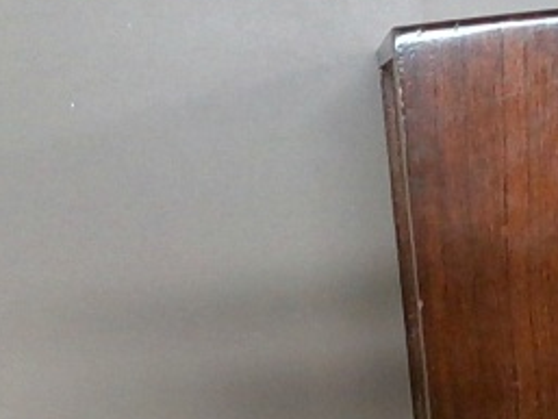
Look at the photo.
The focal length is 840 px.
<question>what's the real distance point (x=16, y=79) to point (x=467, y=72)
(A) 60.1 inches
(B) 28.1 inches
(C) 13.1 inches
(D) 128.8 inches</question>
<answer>C</answer>
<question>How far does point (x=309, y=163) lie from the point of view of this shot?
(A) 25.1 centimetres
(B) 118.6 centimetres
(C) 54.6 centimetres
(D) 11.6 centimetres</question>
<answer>C</answer>
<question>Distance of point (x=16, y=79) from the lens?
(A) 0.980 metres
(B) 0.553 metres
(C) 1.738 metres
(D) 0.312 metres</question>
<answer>B</answer>
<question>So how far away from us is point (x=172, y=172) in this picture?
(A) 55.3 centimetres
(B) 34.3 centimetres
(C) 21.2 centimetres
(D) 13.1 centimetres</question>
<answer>A</answer>
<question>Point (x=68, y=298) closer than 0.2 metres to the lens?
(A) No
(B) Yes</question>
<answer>A</answer>
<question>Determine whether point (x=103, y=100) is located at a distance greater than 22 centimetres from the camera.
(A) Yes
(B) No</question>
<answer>A</answer>
